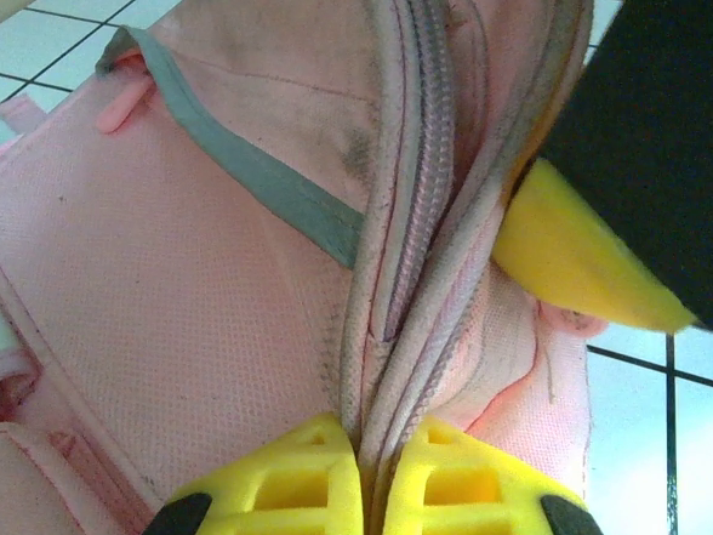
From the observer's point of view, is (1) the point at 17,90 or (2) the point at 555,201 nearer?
(2) the point at 555,201

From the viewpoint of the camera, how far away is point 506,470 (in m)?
0.07

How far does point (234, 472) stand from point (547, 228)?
6.0 cm

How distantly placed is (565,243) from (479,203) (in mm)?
15

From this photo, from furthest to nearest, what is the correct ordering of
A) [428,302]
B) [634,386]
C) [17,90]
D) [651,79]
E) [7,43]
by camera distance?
[7,43] → [17,90] → [634,386] → [428,302] → [651,79]

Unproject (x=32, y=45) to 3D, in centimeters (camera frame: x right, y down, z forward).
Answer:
(-29.8, -20.4, 43.6)

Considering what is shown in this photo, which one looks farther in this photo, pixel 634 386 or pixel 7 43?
pixel 7 43

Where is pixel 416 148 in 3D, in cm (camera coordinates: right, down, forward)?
(1.0, -2.0, 8.0)

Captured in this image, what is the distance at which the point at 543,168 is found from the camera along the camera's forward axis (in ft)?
0.22

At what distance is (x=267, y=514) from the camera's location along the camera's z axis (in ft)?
0.20

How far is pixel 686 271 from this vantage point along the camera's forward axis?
62 millimetres

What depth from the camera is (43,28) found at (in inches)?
17.90

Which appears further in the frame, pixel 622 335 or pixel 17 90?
pixel 17 90

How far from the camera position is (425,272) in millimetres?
78

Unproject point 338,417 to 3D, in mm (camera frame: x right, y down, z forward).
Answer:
(-3, 27, 88)

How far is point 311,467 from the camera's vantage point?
7.2 centimetres

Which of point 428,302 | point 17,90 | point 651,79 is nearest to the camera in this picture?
point 651,79

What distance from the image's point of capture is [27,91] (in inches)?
15.53

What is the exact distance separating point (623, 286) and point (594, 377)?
19.5 cm

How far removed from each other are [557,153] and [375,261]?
0.104ft

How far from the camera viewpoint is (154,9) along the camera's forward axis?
18.56 inches

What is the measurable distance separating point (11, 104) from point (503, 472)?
0.46m

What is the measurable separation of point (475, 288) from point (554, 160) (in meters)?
0.02
